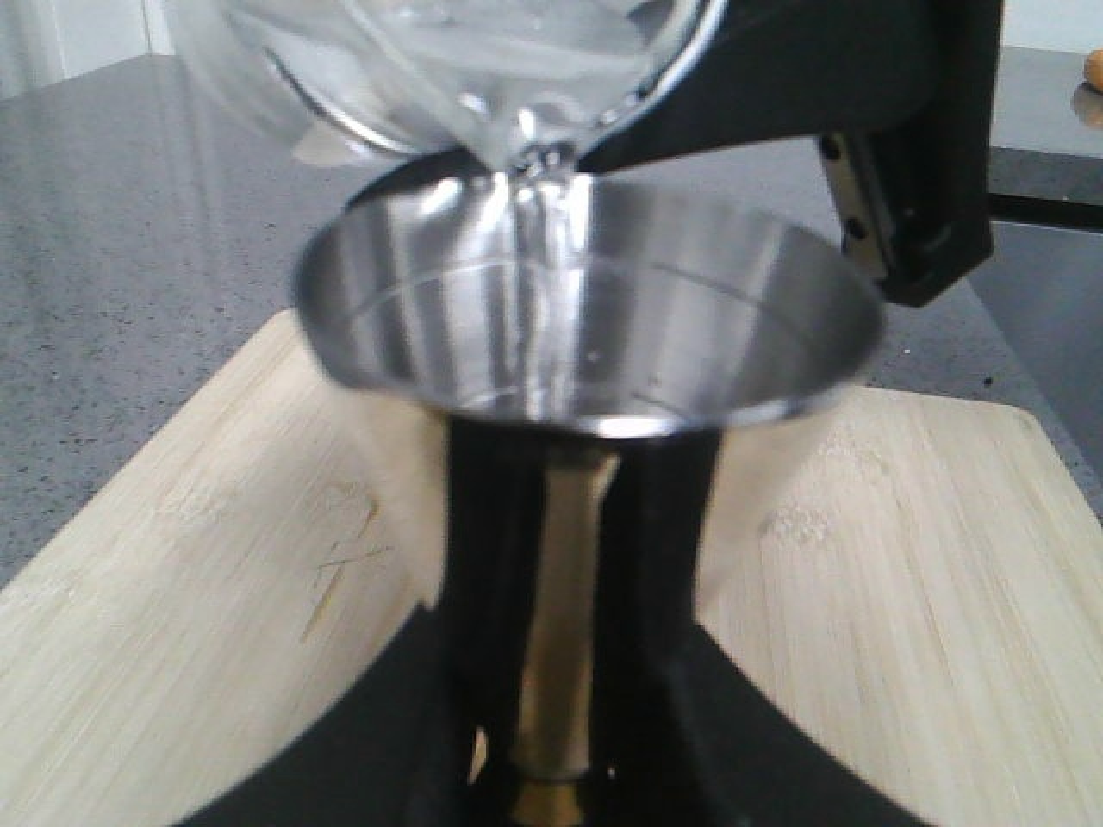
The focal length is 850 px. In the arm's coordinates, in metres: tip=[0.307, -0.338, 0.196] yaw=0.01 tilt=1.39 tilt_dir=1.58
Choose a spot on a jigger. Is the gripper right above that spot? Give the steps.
Jigger: pixel (592, 371)
Spot straight below the gripper: (549, 620)
Error right in the picture ≈ 0.003 m
Error up in the picture ≈ -0.009 m, ignoring height (the point only appears above the landing spot because of the viewpoint)
Picture right, in the arm's axes = (cos(yaw), sin(yaw)) = (cos(0.01), sin(0.01)) = (1.000, 0.010)
Picture up, in the arm's axes = (-sin(yaw), cos(yaw)) = (-0.010, 1.000)
Move = error right · picture right + error up · picture up = 0.003 · (1.000, 0.010) + (-0.009) · (-0.010, 1.000) = (0.003, -0.009) m
Goal = tip + move = (0.307, -0.338) + (0.003, -0.009) = (0.310, -0.347) m
Length of the move = √(0.003² + (-0.009)²) = 0.009 m
Lined up (within 0.02 m)? 0.009 < 0.02, so yes
